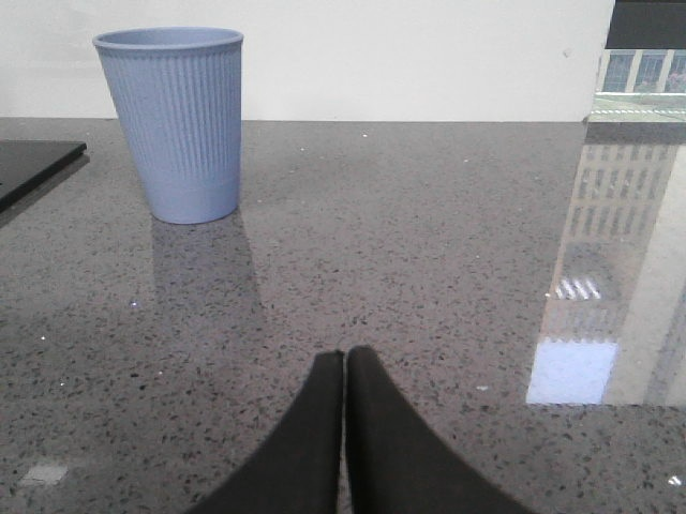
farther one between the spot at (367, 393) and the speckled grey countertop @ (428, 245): The speckled grey countertop @ (428, 245).
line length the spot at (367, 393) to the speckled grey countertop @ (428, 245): 232 mm.
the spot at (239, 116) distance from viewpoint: 323 mm.
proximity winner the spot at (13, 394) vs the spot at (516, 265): The spot at (13, 394).
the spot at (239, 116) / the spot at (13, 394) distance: 192 mm.
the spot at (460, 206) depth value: 364 mm.
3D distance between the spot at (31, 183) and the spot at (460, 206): 307 mm.
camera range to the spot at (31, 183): 382 mm.
